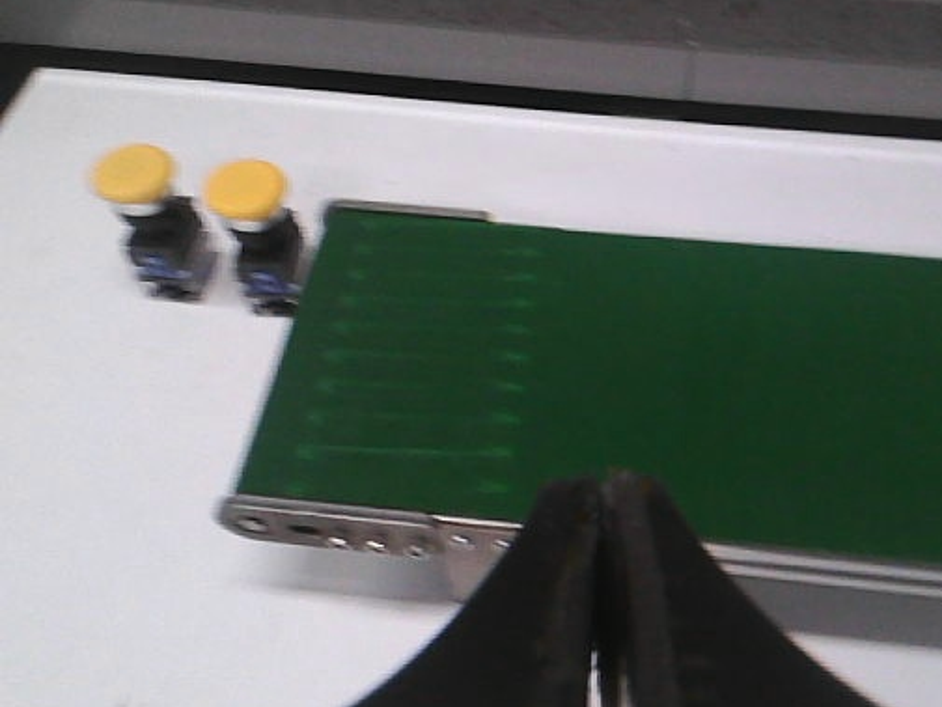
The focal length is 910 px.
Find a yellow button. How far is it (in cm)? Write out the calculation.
Pixel: (135, 174)
Endpoints: (92, 174), (172, 174)
Apparent span = 172 - 92 = 80 px
Real span: about 3.5 cm
Distance = focal length * real span / apparent span = 910 * 3.5 / 80 = 39.8 cm
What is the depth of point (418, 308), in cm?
39.5
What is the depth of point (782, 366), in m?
0.382
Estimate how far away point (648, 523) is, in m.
0.105
